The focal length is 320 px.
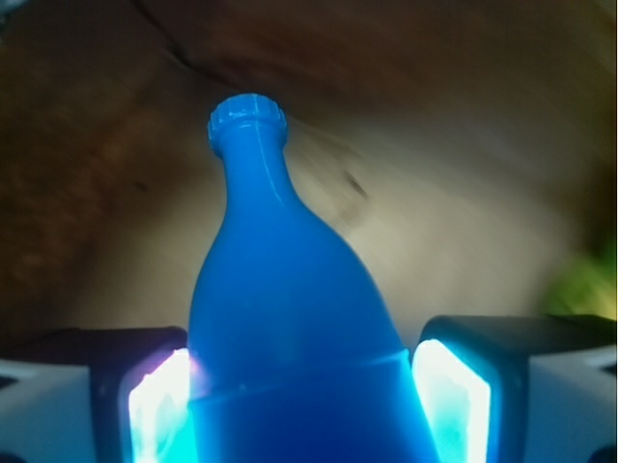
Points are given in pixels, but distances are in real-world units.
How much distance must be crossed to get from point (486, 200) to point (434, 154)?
2.7cm

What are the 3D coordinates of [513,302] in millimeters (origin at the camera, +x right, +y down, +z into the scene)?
(85, 26, 119)

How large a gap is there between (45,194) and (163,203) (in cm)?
4.8

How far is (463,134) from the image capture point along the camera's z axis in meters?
0.12

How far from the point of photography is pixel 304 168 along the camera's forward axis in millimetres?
129

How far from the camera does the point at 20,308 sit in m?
0.13

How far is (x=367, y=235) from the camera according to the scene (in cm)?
12.6

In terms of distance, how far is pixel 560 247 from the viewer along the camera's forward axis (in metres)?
0.12

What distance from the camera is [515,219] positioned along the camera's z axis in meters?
0.12

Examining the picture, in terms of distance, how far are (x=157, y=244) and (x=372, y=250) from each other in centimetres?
9.0

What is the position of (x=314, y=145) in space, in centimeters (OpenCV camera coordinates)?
(0.8, -3.7, 13.0)

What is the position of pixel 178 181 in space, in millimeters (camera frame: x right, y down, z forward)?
(-50, -24, 137)

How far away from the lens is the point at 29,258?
12.9 cm

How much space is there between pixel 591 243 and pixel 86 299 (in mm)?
207

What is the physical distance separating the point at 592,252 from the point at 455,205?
0.05 metres

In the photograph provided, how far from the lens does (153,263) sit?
13.5 cm

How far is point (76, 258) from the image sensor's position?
13.6cm

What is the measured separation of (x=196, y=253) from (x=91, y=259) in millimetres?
49
